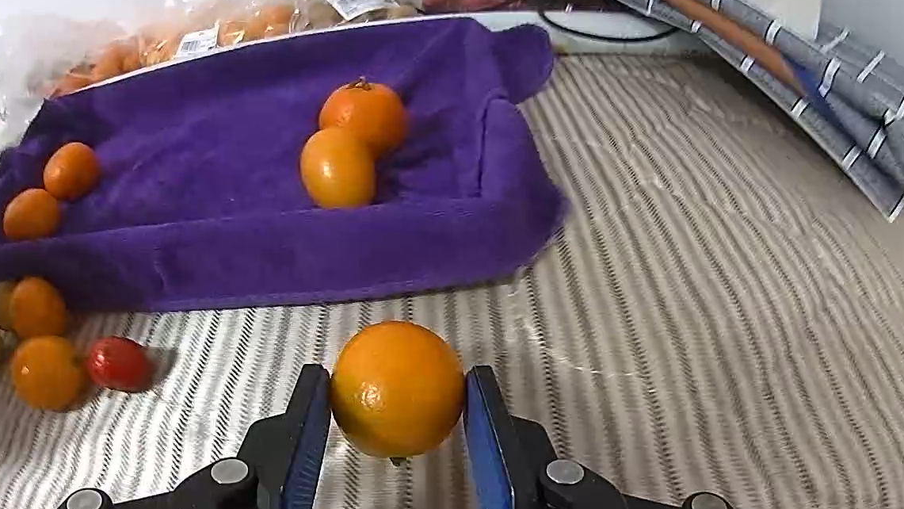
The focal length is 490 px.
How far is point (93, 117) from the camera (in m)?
0.34
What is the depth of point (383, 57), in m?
0.31
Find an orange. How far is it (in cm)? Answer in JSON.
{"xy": [398, 393], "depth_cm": 10.5}
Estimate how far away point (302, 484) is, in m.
0.08
